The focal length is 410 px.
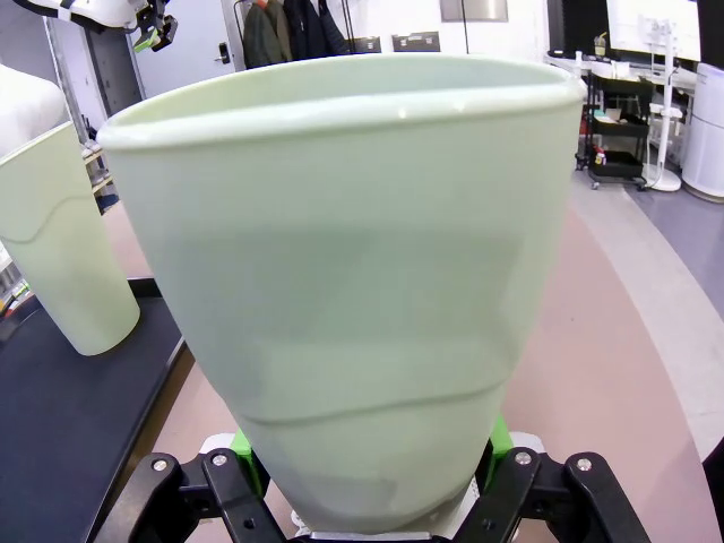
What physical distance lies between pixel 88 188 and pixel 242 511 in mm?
248

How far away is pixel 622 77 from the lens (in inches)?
73.51

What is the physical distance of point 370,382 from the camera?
7.0cm

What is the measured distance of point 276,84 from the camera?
0.105 m

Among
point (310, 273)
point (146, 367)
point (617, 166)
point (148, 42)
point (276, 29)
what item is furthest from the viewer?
point (276, 29)

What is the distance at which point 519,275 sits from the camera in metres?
0.068

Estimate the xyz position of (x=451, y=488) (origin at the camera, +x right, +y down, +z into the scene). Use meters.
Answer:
(0.024, 0.056, 0.103)

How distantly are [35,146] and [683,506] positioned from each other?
0.381 metres

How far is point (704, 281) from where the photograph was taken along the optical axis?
4.647 feet

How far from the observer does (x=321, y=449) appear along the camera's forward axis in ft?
0.266

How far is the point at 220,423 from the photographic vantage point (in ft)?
0.671

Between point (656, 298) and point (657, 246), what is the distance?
0.444 metres

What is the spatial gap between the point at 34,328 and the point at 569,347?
17.48 inches

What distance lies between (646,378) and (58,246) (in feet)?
1.163

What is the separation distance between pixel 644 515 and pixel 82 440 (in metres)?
0.300

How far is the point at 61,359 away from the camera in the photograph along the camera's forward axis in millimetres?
261

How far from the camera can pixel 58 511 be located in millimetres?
155

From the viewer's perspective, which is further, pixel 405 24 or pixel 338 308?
pixel 405 24

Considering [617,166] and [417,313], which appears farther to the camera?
[617,166]

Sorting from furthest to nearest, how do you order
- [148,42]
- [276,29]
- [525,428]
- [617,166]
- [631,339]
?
[276,29] → [617,166] → [148,42] → [631,339] → [525,428]

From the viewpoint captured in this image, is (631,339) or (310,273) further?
(631,339)

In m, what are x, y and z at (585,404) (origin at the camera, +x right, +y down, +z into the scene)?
(0.109, 0.059, 0.178)

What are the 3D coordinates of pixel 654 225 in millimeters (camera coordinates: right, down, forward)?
(1555, -319, 1811)
